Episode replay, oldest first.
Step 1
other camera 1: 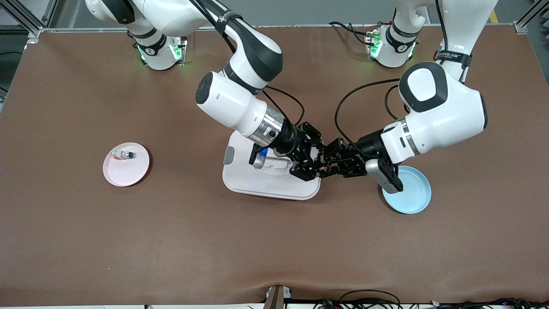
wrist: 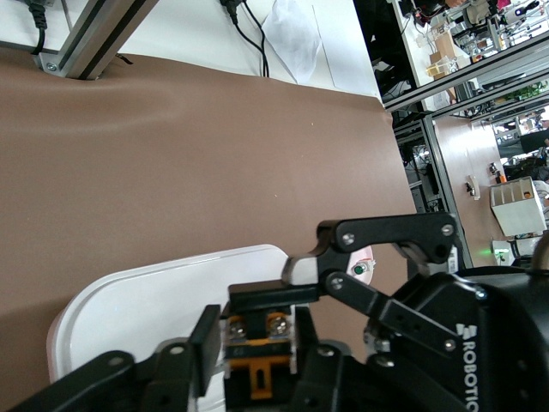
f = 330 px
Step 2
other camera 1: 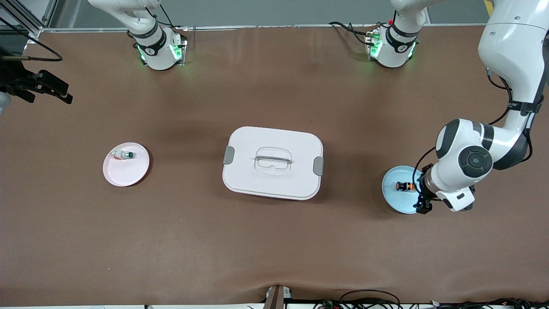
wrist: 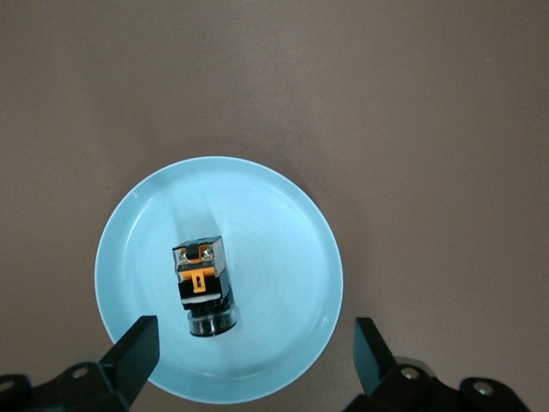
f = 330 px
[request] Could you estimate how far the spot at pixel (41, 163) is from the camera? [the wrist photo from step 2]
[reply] Relative to the camera, the spot at pixel (41, 163) sits at a depth of 10.4 in.
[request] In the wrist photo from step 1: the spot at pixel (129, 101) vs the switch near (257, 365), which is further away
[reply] As for the spot at pixel (129, 101) and the switch near (257, 365), the farther away is the spot at pixel (129, 101).
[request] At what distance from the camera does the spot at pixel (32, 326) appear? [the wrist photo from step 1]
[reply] Relative to the camera, the spot at pixel (32, 326) sits at a depth of 15.1 in.
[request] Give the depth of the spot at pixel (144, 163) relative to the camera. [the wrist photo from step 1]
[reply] Along the camera's viewing axis, the spot at pixel (144, 163) is 20.9 in out.
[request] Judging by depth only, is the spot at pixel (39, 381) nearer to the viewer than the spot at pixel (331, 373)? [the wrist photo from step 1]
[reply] no
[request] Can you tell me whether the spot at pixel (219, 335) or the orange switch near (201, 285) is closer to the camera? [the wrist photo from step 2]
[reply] From the camera's viewpoint, the closer of the spot at pixel (219, 335) and the orange switch near (201, 285) is the orange switch near (201, 285).
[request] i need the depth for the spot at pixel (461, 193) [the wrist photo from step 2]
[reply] From where the picture was taken, the spot at pixel (461, 193) is about 10.0 in away.
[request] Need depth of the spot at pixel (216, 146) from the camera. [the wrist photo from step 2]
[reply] The distance between the lens and the spot at pixel (216, 146) is 10.2 in.
